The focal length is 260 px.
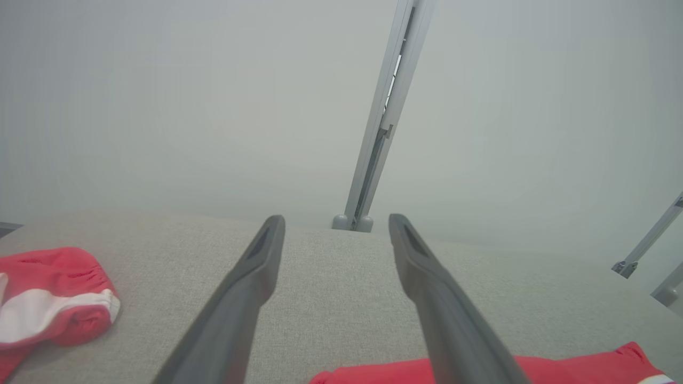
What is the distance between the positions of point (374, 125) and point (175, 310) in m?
0.532

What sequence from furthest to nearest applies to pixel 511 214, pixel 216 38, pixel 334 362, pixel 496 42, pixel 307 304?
pixel 511 214
pixel 496 42
pixel 216 38
pixel 307 304
pixel 334 362

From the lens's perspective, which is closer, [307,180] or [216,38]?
[216,38]

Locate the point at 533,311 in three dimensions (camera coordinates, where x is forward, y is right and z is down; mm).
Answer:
(350, 259, 146)

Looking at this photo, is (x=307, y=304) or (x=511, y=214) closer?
(x=307, y=304)

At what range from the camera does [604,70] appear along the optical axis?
23.34 inches

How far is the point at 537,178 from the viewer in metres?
0.722

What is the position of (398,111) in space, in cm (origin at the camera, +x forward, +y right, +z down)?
(61.8, 13.1, -22.1)

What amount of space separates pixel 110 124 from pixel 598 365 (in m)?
0.902

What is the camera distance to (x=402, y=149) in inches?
26.12

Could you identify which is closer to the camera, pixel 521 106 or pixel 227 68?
pixel 227 68

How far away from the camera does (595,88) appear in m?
0.612

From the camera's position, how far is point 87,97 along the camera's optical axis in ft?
1.697

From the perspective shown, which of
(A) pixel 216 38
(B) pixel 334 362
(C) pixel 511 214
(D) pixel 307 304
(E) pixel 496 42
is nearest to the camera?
(B) pixel 334 362

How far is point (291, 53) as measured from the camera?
52.8 cm

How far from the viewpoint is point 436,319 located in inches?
2.65

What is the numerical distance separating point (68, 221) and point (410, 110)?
64.8cm

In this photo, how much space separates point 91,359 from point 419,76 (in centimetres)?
67.5

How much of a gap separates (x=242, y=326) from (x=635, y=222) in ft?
4.067

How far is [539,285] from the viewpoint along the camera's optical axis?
0.415 m

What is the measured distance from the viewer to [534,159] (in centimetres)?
69.5

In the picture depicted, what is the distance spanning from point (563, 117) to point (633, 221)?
20.09 inches

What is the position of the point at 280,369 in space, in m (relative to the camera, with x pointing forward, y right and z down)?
(0.214, -0.052, 0.137)
